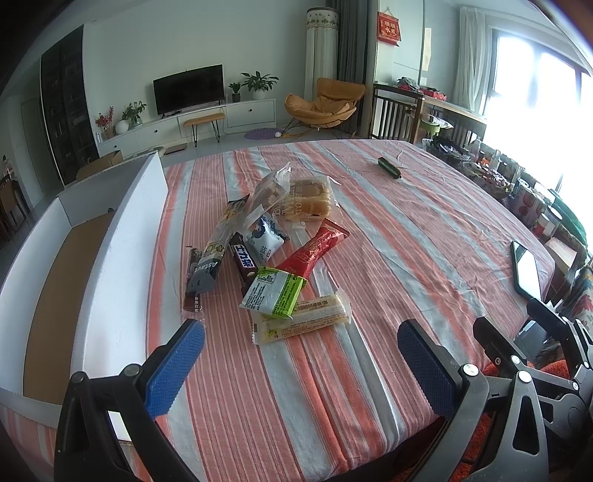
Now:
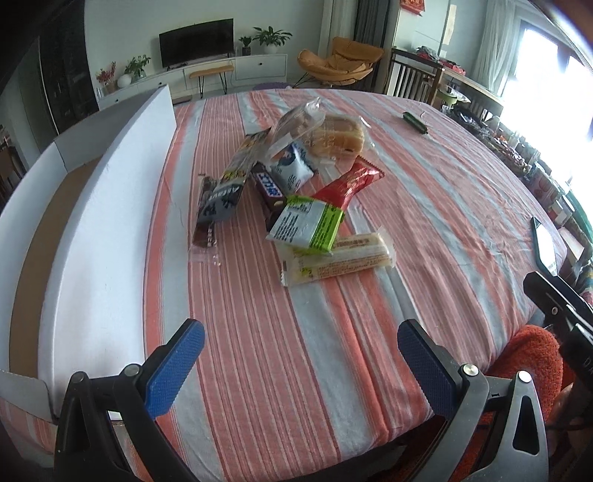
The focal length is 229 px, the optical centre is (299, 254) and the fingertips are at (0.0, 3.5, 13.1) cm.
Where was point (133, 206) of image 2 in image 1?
[134, 272]
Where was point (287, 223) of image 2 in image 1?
[256, 293]
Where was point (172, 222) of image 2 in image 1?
[167, 288]
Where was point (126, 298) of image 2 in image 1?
[133, 351]
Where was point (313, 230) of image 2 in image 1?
[276, 298]
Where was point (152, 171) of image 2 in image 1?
[148, 241]
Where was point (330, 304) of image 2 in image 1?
[293, 358]
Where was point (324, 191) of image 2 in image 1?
[290, 259]
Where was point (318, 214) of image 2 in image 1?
[281, 283]
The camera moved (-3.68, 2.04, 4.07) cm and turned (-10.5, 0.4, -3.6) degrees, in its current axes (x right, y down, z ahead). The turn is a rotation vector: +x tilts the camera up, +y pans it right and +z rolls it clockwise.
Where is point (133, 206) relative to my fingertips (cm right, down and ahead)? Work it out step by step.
Same point in image 1: (134, 272)
Lens distortion: too large to triangulate
Depth by eye ≈ 17.4 cm
Right of the camera ≈ -16.1 cm
Down from the camera ≈ -4.7 cm
From the fingertips = (right, down, depth) - fingertips = (-16.1, -4.7, 17.4) - (0.0, 3.5, 13.1) = (-16.1, -8.2, 4.3) cm
Between the fingers? no
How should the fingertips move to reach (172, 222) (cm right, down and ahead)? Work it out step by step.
Same point in image 1: (167, 288)
Lens distortion: too large to triangulate
Depth by eye ≈ 21.6 cm
Right of the camera ≈ -13.6 cm
Down from the camera ≈ -3.5 cm
From the fingertips = (right, down, depth) - fingertips = (-13.6, -3.5, 21.6) - (0.0, 3.5, 13.1) = (-13.6, -7.0, 8.5) cm
Between the fingers? no
